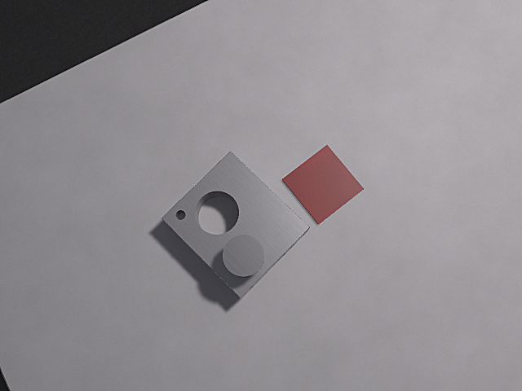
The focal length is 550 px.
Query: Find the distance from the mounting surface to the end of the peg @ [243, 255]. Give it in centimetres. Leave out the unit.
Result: 2
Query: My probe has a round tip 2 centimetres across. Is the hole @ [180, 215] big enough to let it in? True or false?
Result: false
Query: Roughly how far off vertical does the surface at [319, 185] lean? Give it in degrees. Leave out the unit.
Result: 90
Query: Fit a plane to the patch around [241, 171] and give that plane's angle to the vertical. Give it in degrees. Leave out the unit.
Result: 90
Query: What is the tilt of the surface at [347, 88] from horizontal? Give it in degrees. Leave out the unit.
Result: 0
